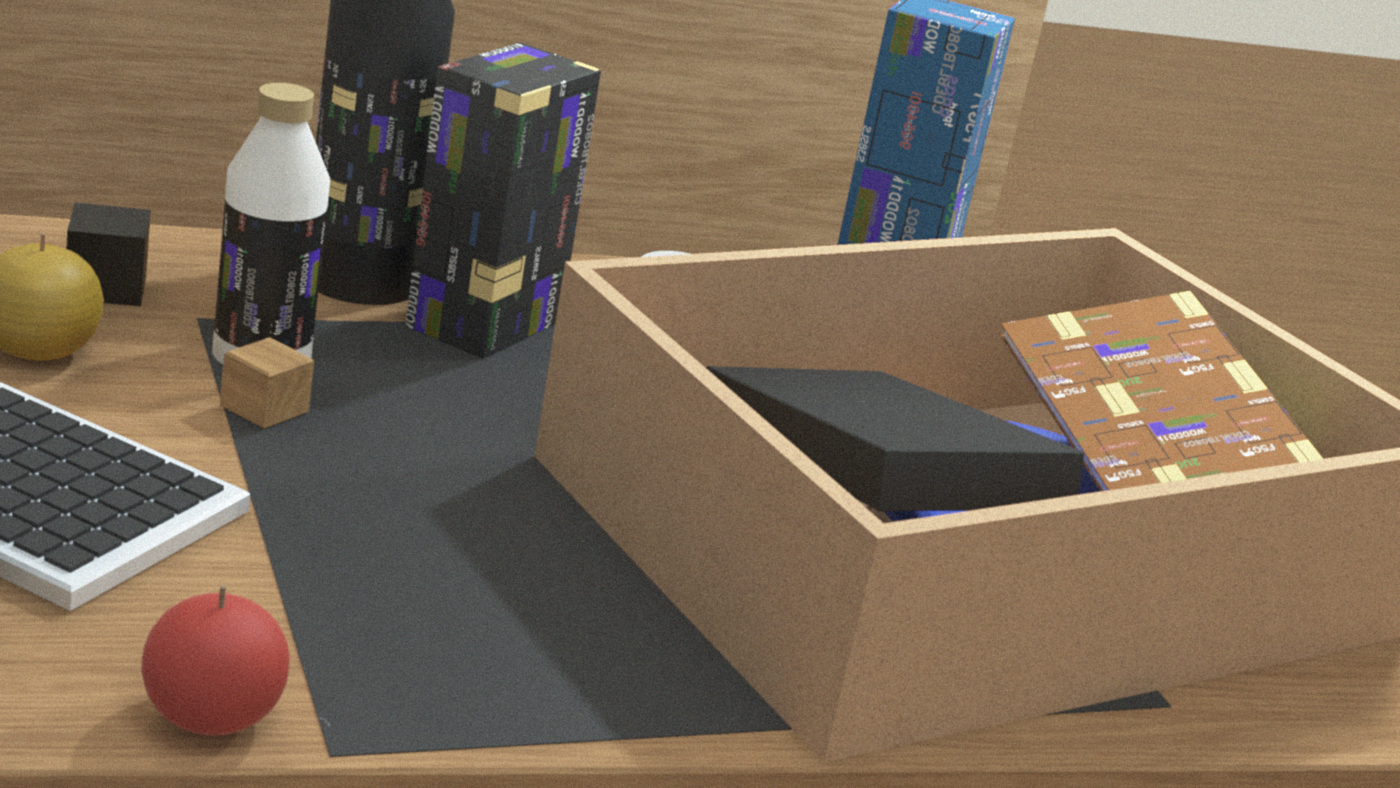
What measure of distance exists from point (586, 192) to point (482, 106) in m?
0.462

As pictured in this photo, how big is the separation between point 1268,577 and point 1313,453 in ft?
0.260

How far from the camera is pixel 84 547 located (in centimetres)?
100.7

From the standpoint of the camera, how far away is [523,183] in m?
1.270

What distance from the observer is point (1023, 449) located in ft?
3.360

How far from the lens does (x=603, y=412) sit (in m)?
1.130

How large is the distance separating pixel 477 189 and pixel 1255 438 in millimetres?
472

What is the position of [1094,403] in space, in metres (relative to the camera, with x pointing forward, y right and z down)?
(1.172, 0.217, 0.005)

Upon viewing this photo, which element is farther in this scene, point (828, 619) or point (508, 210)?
point (508, 210)

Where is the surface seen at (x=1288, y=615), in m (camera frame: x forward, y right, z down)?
(1.121, 0.310, 0.117)

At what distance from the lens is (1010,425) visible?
1.085m

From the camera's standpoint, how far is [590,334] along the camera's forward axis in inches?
44.67

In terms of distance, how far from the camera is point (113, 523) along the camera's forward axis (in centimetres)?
102.9

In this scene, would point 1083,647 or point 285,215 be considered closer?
point 1083,647

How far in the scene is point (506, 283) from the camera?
1.295 meters

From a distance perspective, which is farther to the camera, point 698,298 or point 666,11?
point 666,11

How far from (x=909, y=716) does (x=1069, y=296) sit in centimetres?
43.6
